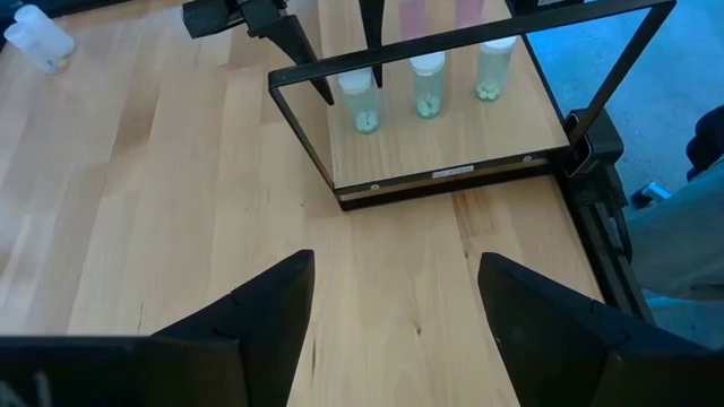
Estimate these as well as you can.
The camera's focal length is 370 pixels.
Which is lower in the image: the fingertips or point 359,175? the fingertips
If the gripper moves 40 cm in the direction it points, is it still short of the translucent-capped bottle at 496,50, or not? nope
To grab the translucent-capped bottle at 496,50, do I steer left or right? right
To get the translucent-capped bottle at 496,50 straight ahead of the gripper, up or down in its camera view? up
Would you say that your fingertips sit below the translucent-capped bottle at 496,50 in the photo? yep
